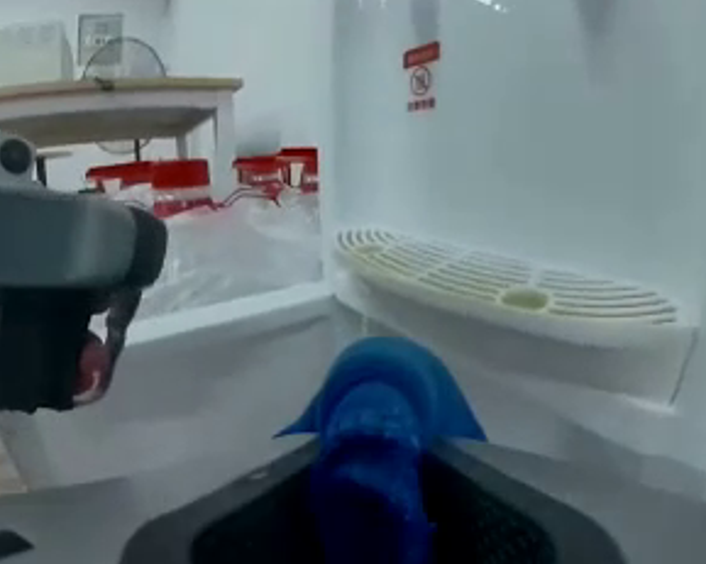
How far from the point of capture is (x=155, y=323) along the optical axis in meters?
0.263

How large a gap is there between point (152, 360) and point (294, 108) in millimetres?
859

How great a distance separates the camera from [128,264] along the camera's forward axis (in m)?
0.108

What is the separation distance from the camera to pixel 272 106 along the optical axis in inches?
41.21

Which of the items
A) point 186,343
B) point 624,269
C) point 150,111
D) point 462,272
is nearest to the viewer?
point 624,269

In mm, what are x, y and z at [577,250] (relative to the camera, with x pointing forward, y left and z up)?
(149, -102, 13)

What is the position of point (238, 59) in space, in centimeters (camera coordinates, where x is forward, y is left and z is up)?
(127.4, 46.6, 86.0)

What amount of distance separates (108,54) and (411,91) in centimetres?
425.5

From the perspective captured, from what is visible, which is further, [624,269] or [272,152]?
[272,152]

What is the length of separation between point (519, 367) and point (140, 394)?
0.848 feet

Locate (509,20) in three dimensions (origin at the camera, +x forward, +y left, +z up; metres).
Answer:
(0.150, -0.078, 0.133)

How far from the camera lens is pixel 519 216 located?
175 mm

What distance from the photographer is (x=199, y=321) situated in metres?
0.272

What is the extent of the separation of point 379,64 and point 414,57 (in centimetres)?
3.2

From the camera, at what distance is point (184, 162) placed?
1.196 ft

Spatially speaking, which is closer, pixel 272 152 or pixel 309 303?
pixel 309 303

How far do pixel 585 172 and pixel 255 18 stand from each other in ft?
4.486

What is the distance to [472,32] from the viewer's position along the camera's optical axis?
0.563 feet

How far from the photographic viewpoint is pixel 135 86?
0.798 meters

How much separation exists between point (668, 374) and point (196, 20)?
2.567 m

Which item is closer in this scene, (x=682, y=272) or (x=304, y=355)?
(x=682, y=272)

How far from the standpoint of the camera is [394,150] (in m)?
0.246

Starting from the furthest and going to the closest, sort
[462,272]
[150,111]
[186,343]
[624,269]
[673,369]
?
[150,111], [186,343], [462,272], [624,269], [673,369]
